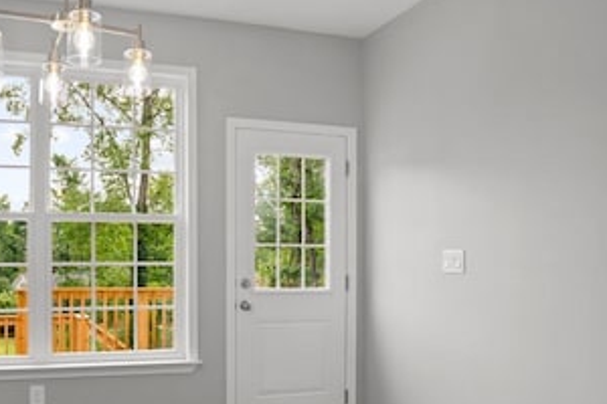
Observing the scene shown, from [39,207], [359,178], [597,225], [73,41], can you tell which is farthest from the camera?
[359,178]

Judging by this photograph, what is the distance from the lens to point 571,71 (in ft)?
10.2

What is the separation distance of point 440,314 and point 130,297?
1.83m

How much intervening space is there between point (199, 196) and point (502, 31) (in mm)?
1884

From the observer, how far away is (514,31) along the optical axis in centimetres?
342

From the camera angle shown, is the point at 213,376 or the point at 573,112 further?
the point at 213,376

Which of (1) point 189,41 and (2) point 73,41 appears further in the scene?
(1) point 189,41

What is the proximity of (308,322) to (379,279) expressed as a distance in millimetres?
538

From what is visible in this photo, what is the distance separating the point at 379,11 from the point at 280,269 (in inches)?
66.8

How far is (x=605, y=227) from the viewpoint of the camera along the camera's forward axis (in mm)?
2872

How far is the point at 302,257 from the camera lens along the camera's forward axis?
4365 mm

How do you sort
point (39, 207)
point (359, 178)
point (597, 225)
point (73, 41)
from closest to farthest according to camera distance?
point (73, 41)
point (597, 225)
point (39, 207)
point (359, 178)

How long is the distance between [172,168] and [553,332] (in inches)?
92.2

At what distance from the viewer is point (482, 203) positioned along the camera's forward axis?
355cm

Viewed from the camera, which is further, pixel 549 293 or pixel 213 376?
pixel 213 376

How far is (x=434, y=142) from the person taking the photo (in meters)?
3.95

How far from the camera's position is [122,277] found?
389 centimetres

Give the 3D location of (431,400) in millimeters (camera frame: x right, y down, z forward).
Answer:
(728, 1153, 3785)

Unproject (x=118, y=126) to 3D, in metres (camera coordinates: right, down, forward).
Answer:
(-1.15, -0.46, 4.00)

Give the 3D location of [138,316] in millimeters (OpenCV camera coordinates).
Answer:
(-1024, 708, 3914)

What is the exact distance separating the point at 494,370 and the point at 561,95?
1.33m

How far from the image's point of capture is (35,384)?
138 inches

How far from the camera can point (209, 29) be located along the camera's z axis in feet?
13.8
